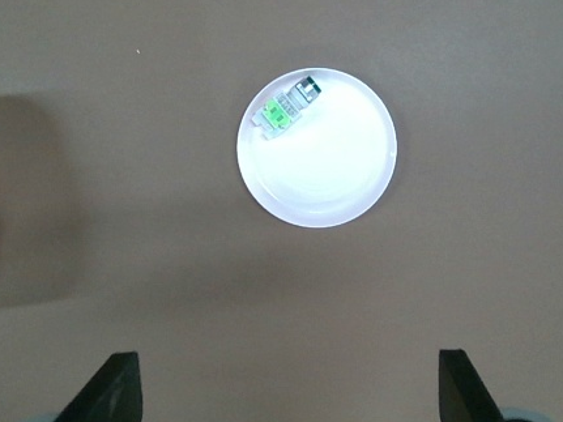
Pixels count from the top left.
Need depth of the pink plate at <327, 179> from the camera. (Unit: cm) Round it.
About 60 cm
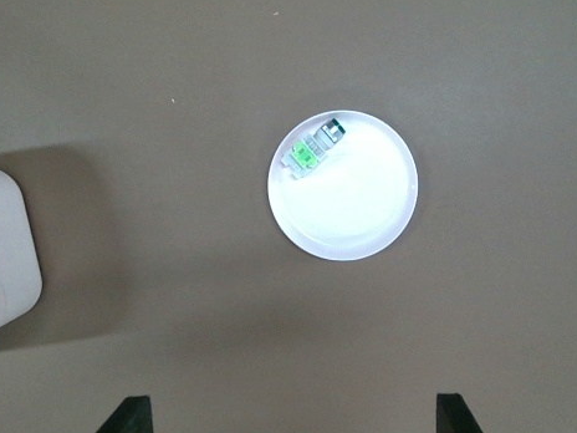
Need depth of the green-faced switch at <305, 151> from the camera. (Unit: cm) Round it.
About 58 cm
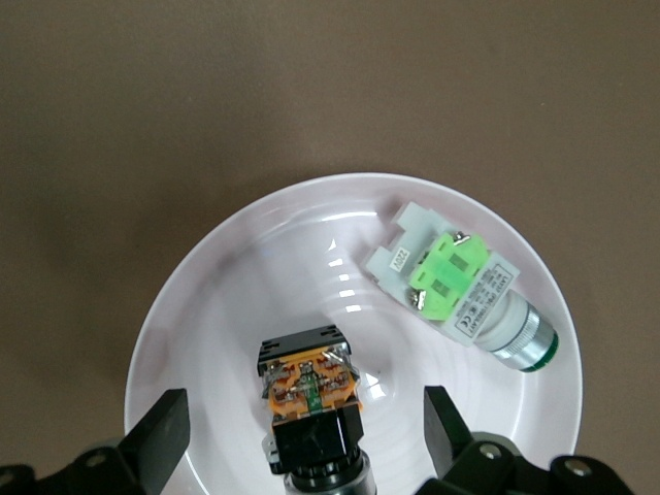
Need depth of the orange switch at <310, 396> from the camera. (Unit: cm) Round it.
About 14 cm
